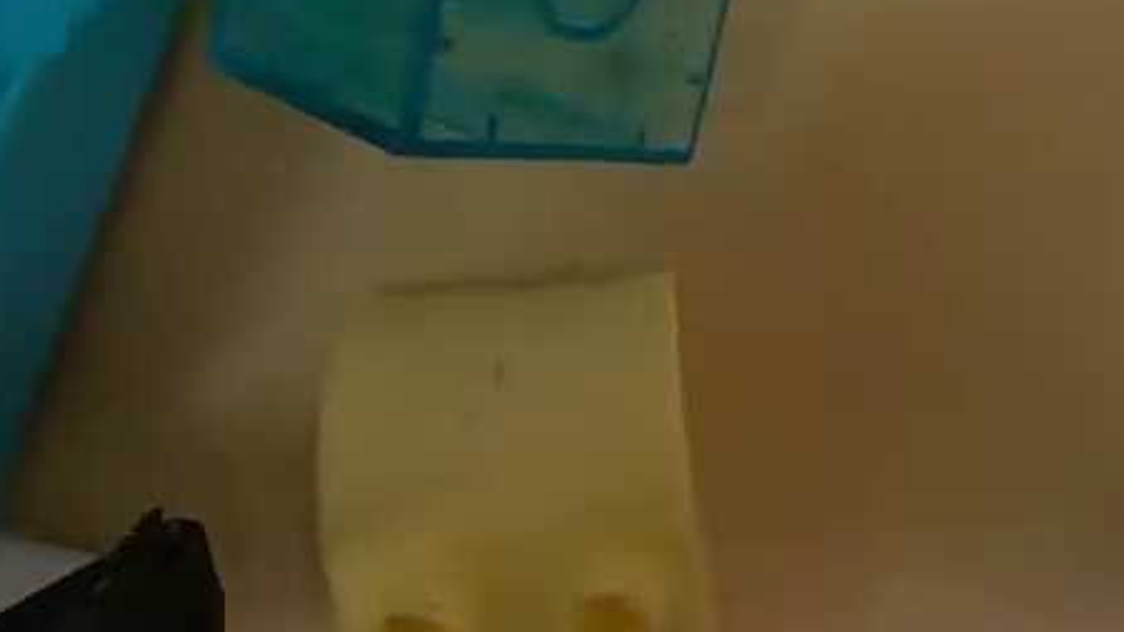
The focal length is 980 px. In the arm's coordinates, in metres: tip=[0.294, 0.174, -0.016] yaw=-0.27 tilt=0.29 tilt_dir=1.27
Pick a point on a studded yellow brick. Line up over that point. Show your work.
Studded yellow brick: at (510, 450)
Spot straight below the gripper: (690, 575)
Offset right in the picture ≈ -0.017 m
Offset up in the picture ≈ 0.013 m
Picture right, in the arm's axes = (cos(yaw), sin(yaw)) = (cos(-0.27), sin(-0.27)) = (0.964, -0.267)
Picture up, in the arm's axes = (-sin(yaw), cos(yaw)) = (0.267, 0.964)
Move = offset right × picture right + offset up × picture up = -0.017 × (0.964, -0.267) + 0.013 × (0.267, 0.964) = (-0.013, 0.017) m
Goal = tip + move = (0.294, 0.174) + (-0.013, 0.017) = (0.281, 0.191) m
Length of the move = √((-0.013)² + 0.017²) = 0.021 m
Lined up to begin with (within 0.02 m)? 0.021 ≥ 0.02, so no
